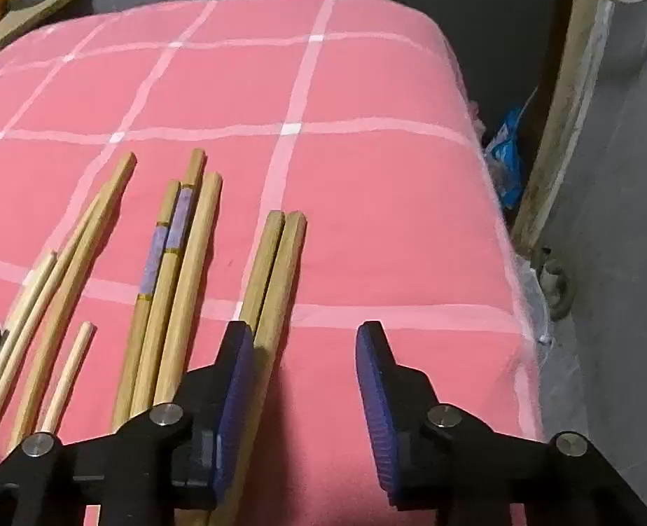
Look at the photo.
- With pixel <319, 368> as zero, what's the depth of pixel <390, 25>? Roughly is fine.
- ~6 inches
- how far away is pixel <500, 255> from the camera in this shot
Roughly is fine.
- ~7 inches
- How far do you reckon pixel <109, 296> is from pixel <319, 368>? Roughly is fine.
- ~4 inches
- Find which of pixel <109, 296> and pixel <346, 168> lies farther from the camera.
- pixel <346, 168>
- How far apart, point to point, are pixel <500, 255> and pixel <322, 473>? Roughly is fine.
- ~4 inches
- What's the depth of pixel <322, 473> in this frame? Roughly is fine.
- ~5 inches
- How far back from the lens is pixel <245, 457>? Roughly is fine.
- ~5 inches
